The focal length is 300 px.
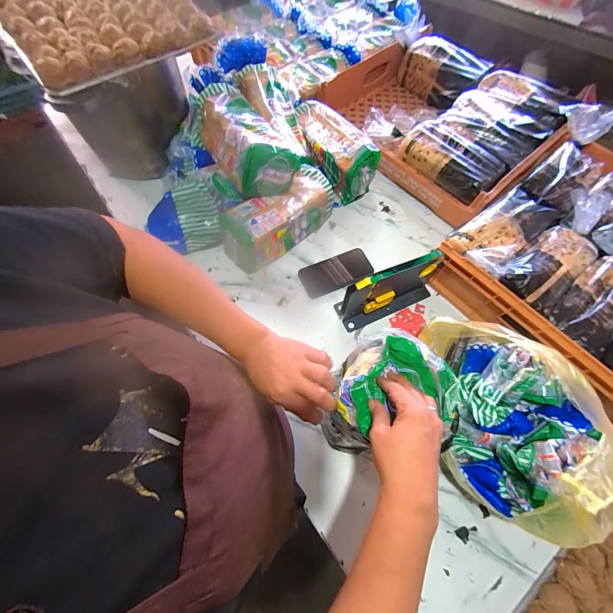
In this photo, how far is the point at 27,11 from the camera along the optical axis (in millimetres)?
551

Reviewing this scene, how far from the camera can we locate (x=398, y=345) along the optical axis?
0.369m

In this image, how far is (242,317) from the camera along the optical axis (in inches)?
14.98

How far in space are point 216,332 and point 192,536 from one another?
0.697ft

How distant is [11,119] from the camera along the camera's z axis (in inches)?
58.50

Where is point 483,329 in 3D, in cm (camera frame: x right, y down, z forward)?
(30.9, 4.0, 52.0)

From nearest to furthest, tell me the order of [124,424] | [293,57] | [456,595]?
1. [124,424]
2. [456,595]
3. [293,57]

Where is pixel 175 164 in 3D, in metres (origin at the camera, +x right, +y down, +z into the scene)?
(-0.311, -0.338, 0.710)

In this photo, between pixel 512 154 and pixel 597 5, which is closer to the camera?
pixel 512 154

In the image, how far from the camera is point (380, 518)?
26.7 centimetres

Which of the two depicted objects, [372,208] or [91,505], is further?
[372,208]

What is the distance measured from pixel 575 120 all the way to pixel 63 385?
44.15 inches

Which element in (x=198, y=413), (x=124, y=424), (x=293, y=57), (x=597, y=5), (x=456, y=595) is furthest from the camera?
(x=597, y=5)

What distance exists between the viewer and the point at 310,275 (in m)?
0.702

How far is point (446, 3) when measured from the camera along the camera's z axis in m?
1.468

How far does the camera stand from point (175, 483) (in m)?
0.204

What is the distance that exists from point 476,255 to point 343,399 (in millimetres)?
416

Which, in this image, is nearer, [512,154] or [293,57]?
[512,154]

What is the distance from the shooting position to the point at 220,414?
0.259m

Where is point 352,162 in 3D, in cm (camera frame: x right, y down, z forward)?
(11.2, -34.8, 72.5)

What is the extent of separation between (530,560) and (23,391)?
28.49 inches

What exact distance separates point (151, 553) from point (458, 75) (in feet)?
4.023

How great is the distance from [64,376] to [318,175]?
642 millimetres
